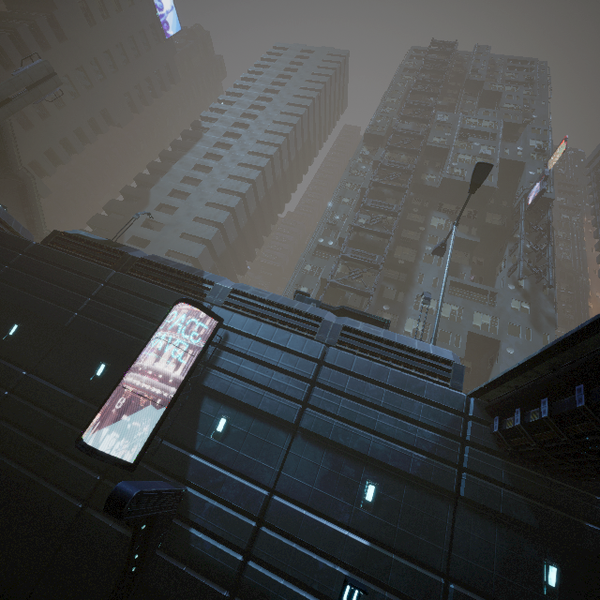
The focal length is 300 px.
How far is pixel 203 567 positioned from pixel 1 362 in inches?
496

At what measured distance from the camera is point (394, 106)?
1996 inches

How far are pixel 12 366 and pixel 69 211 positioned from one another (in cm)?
7079

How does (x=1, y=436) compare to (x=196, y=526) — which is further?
(x=1, y=436)

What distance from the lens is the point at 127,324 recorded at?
564 inches

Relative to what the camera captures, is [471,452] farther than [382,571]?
Yes

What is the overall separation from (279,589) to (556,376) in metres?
10.2

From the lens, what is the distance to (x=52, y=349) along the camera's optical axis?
1405 cm

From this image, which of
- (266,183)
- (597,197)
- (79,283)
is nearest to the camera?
(79,283)

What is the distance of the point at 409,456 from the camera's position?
35.9 feet

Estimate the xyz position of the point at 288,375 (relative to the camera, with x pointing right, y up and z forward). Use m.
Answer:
(-0.50, -3.25, 12.91)

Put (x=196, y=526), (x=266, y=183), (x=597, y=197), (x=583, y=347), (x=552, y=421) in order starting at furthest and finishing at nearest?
(x=597, y=197)
(x=266, y=183)
(x=196, y=526)
(x=552, y=421)
(x=583, y=347)

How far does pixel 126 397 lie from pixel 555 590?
16205 millimetres

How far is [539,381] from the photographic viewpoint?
883cm

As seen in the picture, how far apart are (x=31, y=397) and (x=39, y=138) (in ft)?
160

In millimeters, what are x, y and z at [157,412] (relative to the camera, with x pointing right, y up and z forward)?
(-5875, -4642, 12328)

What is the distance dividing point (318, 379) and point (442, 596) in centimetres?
749

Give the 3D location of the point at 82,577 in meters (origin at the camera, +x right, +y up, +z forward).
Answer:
(-7.06, -8.97, 9.72)

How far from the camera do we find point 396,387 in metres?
12.2

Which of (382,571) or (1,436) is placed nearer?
(382,571)

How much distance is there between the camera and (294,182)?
185ft

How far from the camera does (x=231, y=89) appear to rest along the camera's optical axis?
184 feet

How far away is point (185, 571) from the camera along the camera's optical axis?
9.52 meters
